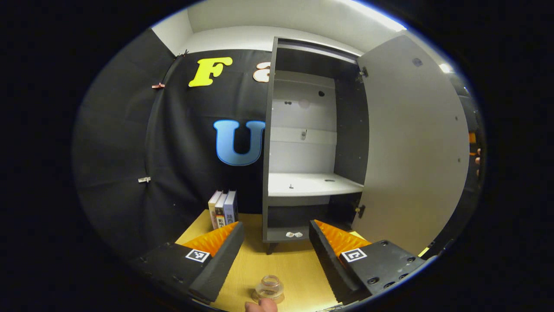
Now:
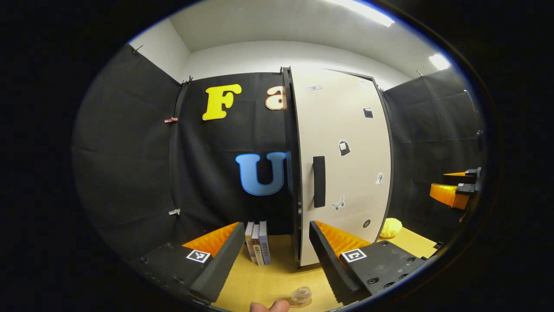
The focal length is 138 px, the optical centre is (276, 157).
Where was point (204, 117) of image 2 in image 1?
[190, 83]
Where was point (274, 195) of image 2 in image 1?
[248, 166]
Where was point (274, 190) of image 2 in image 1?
[249, 161]
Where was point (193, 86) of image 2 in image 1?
[187, 58]
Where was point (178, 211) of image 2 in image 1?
[148, 179]
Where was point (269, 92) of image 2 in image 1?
[259, 66]
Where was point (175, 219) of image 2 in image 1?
[144, 187]
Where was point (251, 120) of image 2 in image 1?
[236, 88]
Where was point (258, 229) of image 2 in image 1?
[224, 199]
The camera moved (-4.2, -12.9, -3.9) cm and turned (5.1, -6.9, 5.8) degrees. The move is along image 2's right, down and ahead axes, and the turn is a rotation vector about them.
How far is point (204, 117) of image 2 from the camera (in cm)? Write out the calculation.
Match in image 1: (190, 83)
Lens distortion: too large to triangulate
Depth ≈ 83.8 cm
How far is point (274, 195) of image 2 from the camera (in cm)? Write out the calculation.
Match in image 1: (248, 166)
Lens distortion: too large to triangulate
Depth ≈ 85.6 cm
